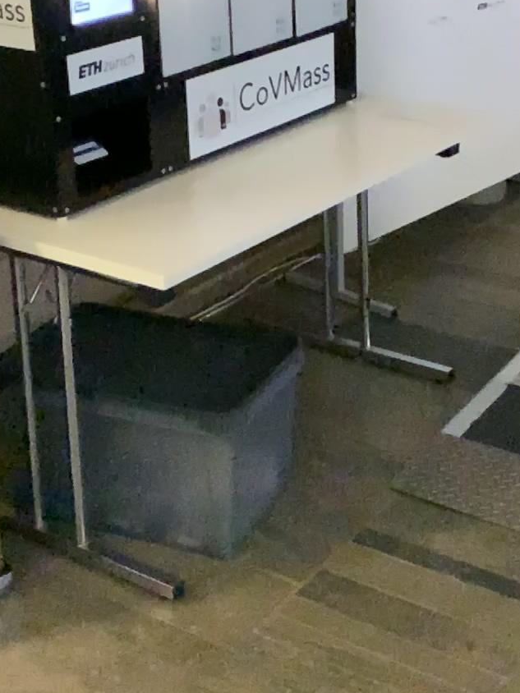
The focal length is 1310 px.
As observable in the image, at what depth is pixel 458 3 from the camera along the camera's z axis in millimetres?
3864

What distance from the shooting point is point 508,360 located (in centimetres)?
336

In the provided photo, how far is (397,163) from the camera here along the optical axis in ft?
9.08

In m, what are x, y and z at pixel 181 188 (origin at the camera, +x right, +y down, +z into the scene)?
(-0.16, -0.32, 2.63)

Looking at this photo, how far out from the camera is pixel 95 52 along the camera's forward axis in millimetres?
2419

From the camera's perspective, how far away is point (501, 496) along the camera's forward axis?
2.85 metres

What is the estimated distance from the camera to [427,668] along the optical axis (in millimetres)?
2370

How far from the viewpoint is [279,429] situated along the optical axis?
2.86 m

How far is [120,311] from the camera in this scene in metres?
2.86

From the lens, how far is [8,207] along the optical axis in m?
2.52

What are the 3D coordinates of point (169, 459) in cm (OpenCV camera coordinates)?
(-18, 22, 268)
